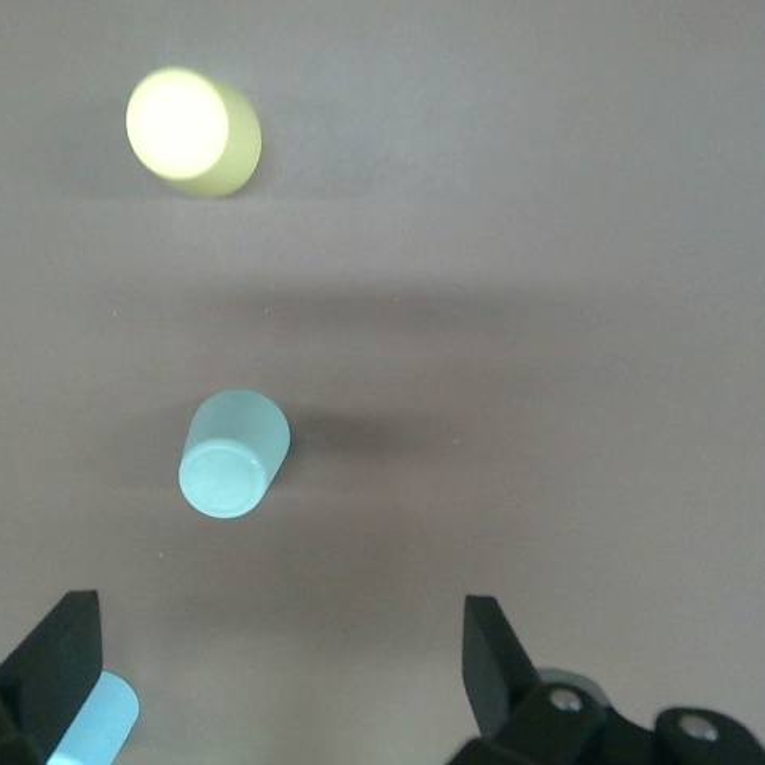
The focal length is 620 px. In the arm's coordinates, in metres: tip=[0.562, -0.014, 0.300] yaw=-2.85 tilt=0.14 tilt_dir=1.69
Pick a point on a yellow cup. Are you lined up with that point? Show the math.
Yellow cup: pixel (193, 131)
Where the gripper would land: (319, 362)
Offset right in the image ≈ -0.064 m
Offset up in the image ≈ 0.150 m
Image right, in the arm's axes = (cos(yaw), sin(yaw)) = (cos(-2.85), sin(-2.85)) = (-0.958, -0.287)
Image up, in the arm's axes = (-sin(yaw), cos(yaw)) = (0.287, -0.958)
Move = offset right × image right + offset up × image up = -0.064 × (-0.958, -0.287) + 0.150 × (0.287, -0.958) = (0.104, -0.125) m
Target = tip + move = (0.562, -0.014) + (0.104, -0.125) = (0.666, -0.139) m
Length of the move = √(0.104² + (-0.125)²) = 0.163 m
Lined up (within 0.02 m)? 0.163 ≥ 0.02, so no
